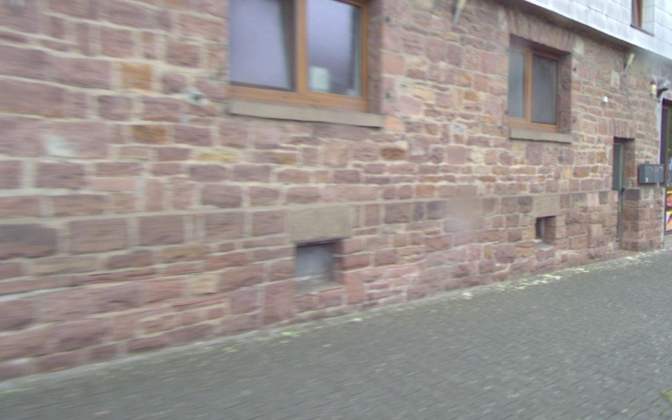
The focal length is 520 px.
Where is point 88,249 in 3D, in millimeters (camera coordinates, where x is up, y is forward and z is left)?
(-245, 3677, 1629)

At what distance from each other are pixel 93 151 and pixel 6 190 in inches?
21.6

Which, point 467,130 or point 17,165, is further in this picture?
point 467,130

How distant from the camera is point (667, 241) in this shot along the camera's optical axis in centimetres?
988

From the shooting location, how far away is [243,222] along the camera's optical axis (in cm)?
431

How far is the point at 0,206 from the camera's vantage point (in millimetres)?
3465

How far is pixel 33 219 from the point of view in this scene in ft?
11.5

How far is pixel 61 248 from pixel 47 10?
1.48 meters

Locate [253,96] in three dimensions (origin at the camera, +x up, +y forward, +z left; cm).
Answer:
(96, 467, 71)

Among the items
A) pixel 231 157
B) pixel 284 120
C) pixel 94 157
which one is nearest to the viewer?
pixel 94 157

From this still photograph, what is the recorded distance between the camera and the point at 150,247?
3.92 m

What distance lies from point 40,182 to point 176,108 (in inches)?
40.2

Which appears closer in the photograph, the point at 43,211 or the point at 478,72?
the point at 43,211

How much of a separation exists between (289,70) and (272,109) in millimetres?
553

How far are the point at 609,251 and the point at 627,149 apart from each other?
2179 mm

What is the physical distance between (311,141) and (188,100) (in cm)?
118

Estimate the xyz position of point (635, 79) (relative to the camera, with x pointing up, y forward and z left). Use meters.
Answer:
(2.29, 8.97, -5.49)

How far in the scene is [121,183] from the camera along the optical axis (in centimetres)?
388

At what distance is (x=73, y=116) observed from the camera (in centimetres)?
366

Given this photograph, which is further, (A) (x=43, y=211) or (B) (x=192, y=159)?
(B) (x=192, y=159)

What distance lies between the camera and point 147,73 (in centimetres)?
390

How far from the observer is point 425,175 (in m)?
5.75

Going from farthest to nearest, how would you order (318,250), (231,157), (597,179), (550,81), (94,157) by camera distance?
(597,179) → (550,81) → (318,250) → (231,157) → (94,157)
